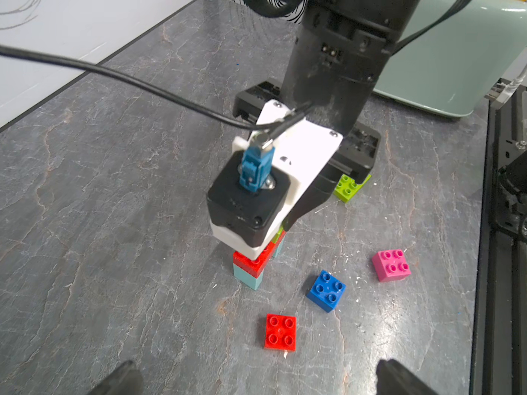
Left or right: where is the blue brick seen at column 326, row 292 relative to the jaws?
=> right
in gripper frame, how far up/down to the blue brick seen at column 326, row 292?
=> 104 mm down
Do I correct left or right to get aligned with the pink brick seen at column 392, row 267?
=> right
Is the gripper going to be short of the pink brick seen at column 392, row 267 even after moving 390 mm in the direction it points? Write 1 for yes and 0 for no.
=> 0
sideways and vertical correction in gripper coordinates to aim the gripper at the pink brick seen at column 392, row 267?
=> 163 mm right, then 91 mm down
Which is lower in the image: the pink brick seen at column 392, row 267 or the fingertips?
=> the fingertips
